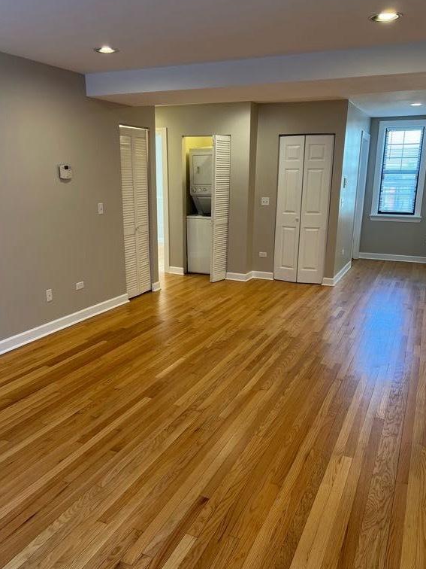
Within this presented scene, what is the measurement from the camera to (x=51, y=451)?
2512 millimetres

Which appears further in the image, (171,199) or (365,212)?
(365,212)

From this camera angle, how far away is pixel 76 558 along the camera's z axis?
1.79 meters

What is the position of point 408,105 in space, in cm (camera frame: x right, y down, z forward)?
(296, -270, 670)

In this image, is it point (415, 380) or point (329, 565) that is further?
point (415, 380)

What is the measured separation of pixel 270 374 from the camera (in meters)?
3.53

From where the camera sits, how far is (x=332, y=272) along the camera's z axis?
6.44 meters

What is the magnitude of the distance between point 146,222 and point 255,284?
1.90 metres

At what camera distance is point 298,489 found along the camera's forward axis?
2.22 metres

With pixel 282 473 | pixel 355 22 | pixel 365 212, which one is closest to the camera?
pixel 282 473

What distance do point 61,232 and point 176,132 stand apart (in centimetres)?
291

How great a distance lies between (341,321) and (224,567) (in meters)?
3.46

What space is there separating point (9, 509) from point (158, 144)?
7221mm

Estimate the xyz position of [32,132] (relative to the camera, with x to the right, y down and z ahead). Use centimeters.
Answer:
(-161, -136, 392)

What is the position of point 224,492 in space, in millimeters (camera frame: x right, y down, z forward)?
(57, 1059, 2192)

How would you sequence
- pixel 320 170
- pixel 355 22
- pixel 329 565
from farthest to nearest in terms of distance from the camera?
pixel 320 170
pixel 355 22
pixel 329 565

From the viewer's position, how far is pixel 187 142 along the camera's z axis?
22.4 ft

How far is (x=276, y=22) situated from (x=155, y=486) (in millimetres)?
2842

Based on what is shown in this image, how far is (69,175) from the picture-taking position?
14.2ft

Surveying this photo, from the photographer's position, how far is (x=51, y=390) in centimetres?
324

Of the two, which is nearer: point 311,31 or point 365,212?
point 311,31

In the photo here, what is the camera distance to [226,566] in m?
1.77

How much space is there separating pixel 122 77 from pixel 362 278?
471 centimetres
